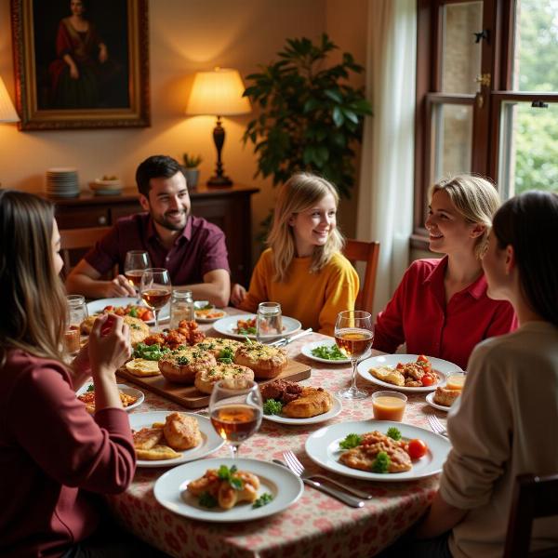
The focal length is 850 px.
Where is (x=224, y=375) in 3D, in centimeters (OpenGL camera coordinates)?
(-14, -24, -215)

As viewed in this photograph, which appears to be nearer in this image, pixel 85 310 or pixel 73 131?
pixel 85 310

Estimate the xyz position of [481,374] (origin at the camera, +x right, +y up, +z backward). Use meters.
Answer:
(0.38, -0.18, -1.58)

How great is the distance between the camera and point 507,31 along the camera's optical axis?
428 cm

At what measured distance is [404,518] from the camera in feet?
5.40

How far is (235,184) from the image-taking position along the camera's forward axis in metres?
5.34

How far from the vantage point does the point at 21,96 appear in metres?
4.63

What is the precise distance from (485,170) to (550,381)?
303 centimetres

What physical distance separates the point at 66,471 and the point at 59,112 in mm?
3577

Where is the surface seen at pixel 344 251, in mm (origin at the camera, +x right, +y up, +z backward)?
(272, 114, -3523)

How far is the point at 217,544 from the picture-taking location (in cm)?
150

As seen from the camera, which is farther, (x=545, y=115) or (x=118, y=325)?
(x=545, y=115)

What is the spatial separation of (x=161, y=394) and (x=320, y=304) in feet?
3.49

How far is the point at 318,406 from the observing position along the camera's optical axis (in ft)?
6.61

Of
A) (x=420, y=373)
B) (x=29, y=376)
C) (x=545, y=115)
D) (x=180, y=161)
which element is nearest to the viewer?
(x=29, y=376)

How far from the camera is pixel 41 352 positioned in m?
1.60

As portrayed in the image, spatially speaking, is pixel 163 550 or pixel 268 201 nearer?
pixel 163 550

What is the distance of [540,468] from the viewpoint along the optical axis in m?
1.59

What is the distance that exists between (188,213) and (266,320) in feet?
4.08

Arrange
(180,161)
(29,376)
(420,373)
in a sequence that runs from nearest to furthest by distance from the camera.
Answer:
(29,376) < (420,373) < (180,161)

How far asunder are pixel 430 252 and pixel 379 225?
12.6 inches

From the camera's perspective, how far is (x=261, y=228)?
5598 mm

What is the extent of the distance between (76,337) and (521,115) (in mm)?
2809
